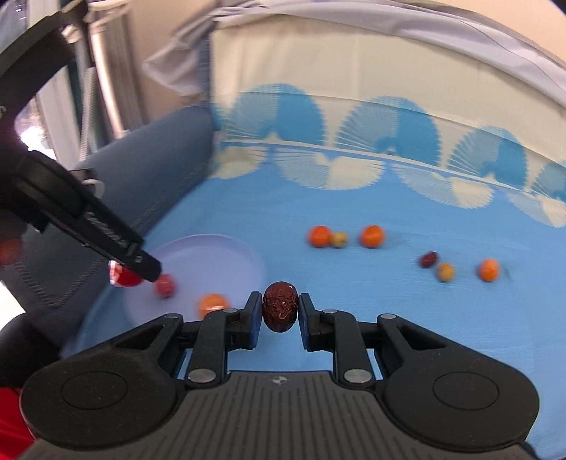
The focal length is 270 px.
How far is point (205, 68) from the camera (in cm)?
63.4
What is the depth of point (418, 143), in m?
0.578
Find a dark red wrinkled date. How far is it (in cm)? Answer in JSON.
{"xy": [279, 309], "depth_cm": 13.2}
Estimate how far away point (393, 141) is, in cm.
59.6
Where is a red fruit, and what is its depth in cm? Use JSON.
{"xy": [122, 277], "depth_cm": 18.5}
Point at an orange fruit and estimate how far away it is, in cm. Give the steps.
Pixel: (372, 237)
Endpoints: (372, 225), (372, 248)
Size in pixels = 248 - 225 = 23 px
Real size: about 3.7 cm
Depth = focal length * real size / size in pixels = 270 * 3.7 / 23 = 43.4 cm
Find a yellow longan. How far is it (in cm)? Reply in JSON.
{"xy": [446, 272], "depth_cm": 33.4}
